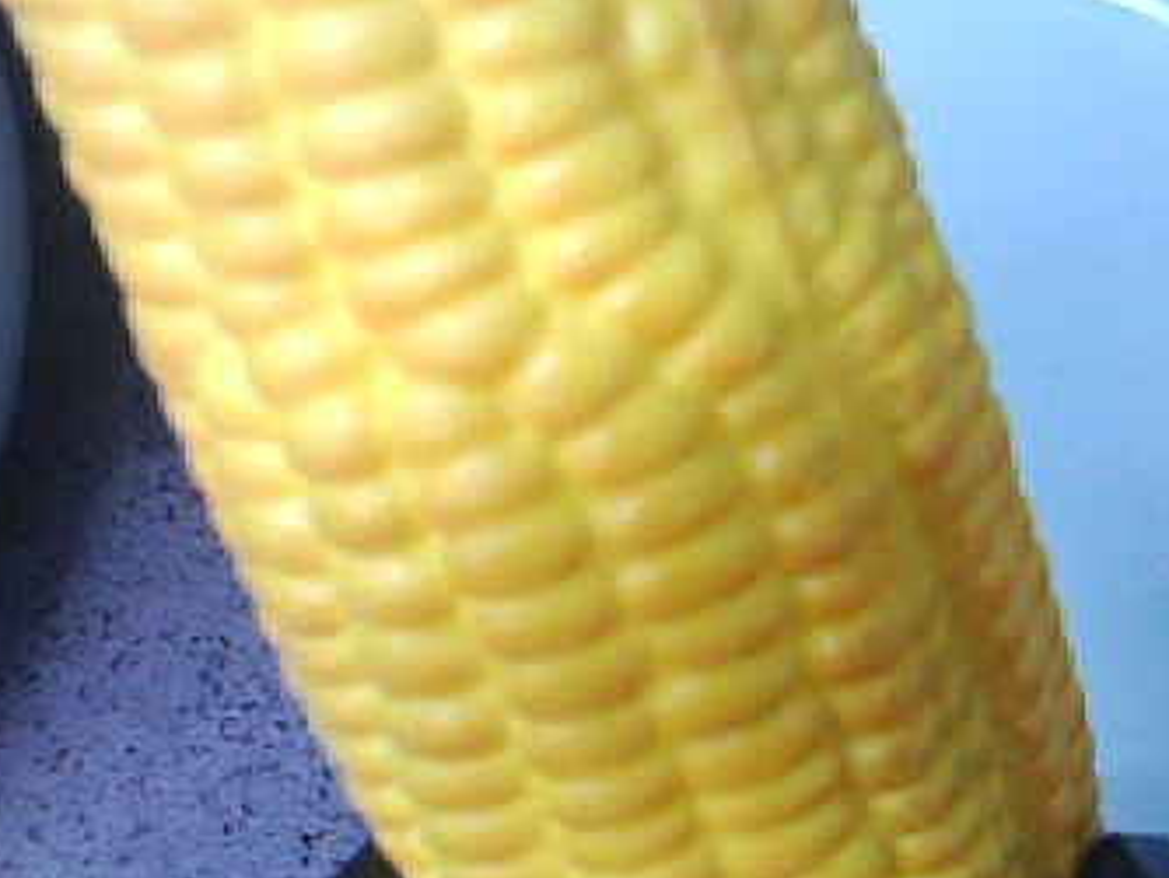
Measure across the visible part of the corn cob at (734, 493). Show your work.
Real span ≈ 4.4 cm
Endpoints: (288, 675), (988, 390)
Apparent span = sqrt((988 - 288)^2 + (675 - 390)^2) = 756 px
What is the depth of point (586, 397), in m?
0.09
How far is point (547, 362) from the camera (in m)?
0.09
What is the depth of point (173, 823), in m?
0.28
